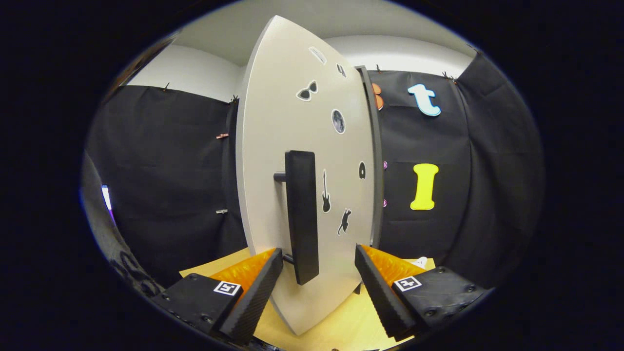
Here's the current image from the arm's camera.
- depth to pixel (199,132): 90.2 centimetres
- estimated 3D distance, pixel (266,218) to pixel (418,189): 93.7 centimetres
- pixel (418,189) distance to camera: 81.3 centimetres
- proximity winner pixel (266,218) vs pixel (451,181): Pixel (266,218)
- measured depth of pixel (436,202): 77.0 centimetres
